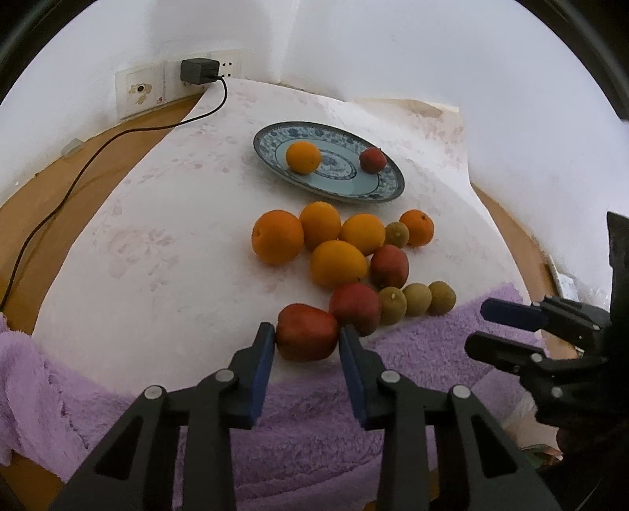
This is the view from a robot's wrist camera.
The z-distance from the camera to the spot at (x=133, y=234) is 14.9 cm.
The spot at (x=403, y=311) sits 14.8 cm from the camera.
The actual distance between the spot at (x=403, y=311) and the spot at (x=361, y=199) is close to 10.8 cm.
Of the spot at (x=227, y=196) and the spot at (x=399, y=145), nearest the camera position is the spot at (x=227, y=196).
